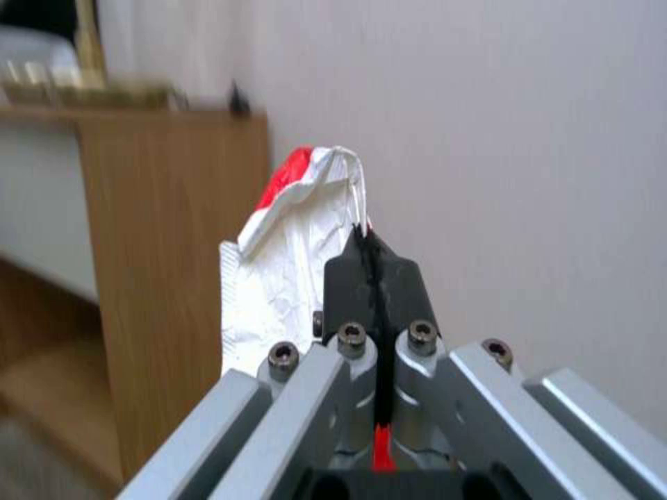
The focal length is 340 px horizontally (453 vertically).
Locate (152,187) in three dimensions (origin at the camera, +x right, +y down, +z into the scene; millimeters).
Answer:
(-232, -61, 429)

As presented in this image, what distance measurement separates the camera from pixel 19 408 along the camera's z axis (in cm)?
58.9

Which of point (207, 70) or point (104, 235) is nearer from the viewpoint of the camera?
point (104, 235)

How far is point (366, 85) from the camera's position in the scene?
0.55m

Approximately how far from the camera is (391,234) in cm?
57.6

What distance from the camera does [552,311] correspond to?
483 millimetres

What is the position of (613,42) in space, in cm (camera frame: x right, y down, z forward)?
(33.2, -18.7, 40.2)

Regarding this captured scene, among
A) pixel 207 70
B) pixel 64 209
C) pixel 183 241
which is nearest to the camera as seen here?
pixel 64 209

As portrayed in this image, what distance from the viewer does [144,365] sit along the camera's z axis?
1.476 ft

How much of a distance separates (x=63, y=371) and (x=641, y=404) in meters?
0.97

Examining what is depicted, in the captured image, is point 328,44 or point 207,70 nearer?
point 328,44

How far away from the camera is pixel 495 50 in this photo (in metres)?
0.46

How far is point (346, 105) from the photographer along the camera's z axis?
0.57 m

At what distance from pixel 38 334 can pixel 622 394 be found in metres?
0.99

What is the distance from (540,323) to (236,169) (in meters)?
0.50

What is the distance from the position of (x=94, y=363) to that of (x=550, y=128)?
0.87 meters

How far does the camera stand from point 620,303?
17.49 inches

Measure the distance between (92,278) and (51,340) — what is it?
42.5cm

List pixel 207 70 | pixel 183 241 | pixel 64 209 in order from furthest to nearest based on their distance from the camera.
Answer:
pixel 207 70 → pixel 183 241 → pixel 64 209

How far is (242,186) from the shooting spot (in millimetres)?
580

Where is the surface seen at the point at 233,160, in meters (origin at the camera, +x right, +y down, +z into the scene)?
(-0.165, -0.112, 0.554)

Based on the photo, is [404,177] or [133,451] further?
[404,177]

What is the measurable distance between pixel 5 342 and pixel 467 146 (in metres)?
0.84
